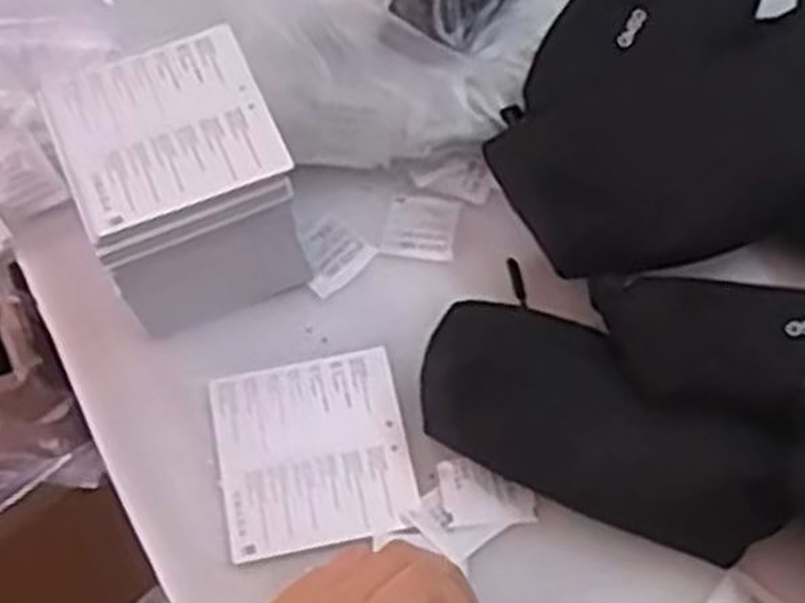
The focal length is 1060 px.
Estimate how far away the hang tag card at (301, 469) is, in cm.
51.1
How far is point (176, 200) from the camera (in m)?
0.474
